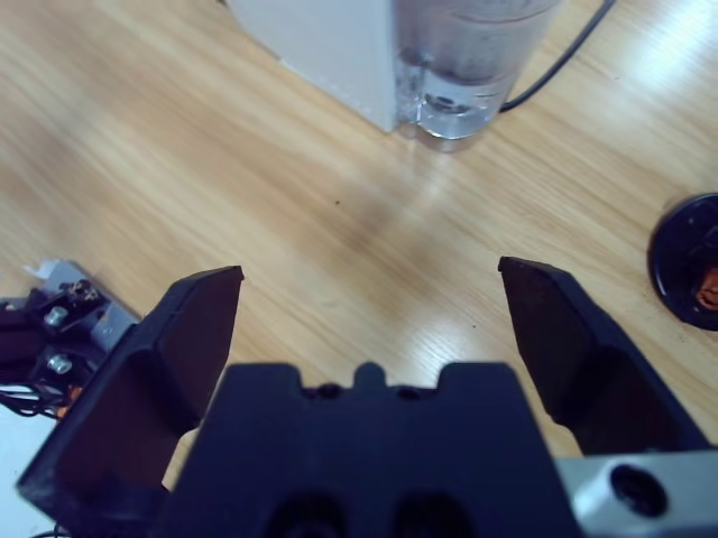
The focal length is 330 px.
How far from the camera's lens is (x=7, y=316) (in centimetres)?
25.5

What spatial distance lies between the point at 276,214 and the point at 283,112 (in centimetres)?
9.5

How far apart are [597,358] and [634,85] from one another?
0.33 metres

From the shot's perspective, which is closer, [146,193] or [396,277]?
[396,277]

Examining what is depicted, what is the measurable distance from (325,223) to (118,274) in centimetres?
20.7

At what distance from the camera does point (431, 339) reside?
0.938ft

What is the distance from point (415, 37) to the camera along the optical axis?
173mm

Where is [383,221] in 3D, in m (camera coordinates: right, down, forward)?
(0.013, -0.056, 0.293)

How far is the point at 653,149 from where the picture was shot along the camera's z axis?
0.893ft

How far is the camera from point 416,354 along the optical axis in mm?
287

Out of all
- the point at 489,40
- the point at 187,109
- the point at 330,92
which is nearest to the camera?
the point at 489,40

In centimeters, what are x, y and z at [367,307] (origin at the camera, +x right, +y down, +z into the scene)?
(-0.1, 2.0, 29.2)

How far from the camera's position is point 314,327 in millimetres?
296

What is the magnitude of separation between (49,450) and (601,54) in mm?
405

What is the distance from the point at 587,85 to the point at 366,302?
26.3cm

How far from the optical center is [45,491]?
0.05 metres

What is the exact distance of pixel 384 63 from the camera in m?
0.20

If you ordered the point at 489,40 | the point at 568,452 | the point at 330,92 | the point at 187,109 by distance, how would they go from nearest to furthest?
the point at 489,40 → the point at 568,452 → the point at 330,92 → the point at 187,109

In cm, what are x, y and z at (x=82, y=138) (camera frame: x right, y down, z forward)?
(-28.5, -14.6, 32.5)

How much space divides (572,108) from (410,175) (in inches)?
5.79

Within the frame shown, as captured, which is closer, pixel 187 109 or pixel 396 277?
pixel 396 277

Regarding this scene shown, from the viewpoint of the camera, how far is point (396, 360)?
288mm

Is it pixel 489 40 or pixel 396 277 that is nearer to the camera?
pixel 489 40
